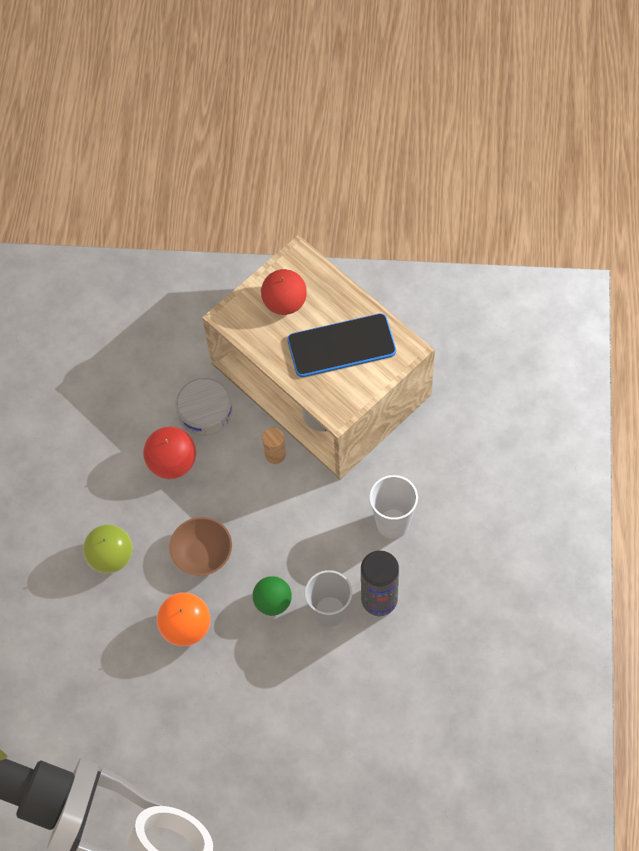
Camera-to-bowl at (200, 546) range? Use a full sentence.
The camera is separated from the bowl at (200, 546) by 2.39 m.
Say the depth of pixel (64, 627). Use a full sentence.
Relative to the camera, pixel (64, 627) sits at a depth of 2.34 m.
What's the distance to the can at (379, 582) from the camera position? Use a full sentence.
Along the camera's viewing axis, the can at (379, 582) is 2.22 m out.
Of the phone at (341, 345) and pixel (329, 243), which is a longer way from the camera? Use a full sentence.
Comparing pixel (329, 243) and the phone at (341, 345), the more distant object is pixel (329, 243).
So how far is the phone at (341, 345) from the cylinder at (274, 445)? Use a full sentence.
The 3D distance between the phone at (341, 345) and the cylinder at (274, 445) comes to 0.18 m.
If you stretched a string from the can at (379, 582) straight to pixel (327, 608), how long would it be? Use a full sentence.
The can at (379, 582) and pixel (327, 608) sit about 0.15 m from each other.
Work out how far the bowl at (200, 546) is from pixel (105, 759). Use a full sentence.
distance from the bowl at (200, 546) to pixel (105, 759) is roughly 0.34 m
